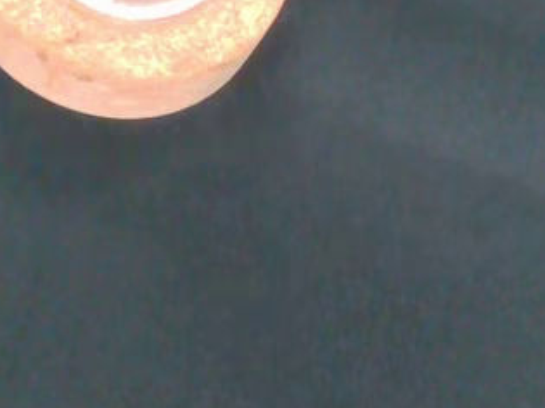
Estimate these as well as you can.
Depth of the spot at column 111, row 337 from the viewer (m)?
0.251 m
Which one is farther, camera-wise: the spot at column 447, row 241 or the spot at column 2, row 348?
the spot at column 447, row 241
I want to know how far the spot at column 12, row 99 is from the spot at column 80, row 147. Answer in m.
0.019 m
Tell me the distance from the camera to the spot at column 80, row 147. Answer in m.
0.260 m
